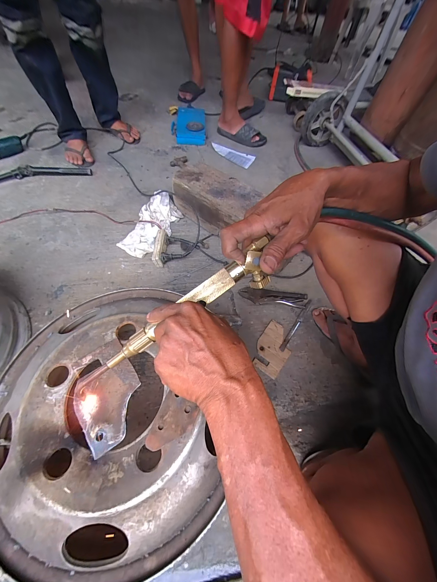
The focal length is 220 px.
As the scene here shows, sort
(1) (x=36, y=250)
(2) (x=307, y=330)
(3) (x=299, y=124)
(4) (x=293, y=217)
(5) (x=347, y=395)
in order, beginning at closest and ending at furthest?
(4) (x=293, y=217), (5) (x=347, y=395), (2) (x=307, y=330), (1) (x=36, y=250), (3) (x=299, y=124)

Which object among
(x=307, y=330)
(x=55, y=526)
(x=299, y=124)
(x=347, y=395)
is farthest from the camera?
(x=299, y=124)

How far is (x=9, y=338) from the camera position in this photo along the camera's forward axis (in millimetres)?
544

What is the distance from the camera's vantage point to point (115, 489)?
284 millimetres

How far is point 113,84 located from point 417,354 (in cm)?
148.1

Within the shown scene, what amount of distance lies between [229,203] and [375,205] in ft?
1.445

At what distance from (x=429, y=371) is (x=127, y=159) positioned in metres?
1.275

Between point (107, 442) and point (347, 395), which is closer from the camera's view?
point (107, 442)

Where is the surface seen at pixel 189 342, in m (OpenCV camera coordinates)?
(-0.027, 0.047, 0.199)

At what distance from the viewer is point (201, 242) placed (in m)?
0.811

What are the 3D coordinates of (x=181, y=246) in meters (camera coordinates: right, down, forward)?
(-0.131, -0.159, 0.775)

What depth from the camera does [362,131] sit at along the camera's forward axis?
3.565ft

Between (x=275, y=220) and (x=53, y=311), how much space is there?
688 mm

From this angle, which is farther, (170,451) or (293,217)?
(170,451)

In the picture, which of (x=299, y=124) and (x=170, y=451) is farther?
(x=299, y=124)

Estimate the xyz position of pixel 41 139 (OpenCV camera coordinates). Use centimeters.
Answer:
(-88.6, -76.0, 109.4)

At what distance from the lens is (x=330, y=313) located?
66.0 cm

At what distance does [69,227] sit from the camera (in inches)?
32.14

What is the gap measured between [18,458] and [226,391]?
0.338 m

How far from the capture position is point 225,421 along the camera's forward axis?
0.172 m

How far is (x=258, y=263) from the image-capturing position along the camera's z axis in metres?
0.256

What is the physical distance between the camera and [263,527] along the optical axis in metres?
0.136

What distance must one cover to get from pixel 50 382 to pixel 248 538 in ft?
1.176
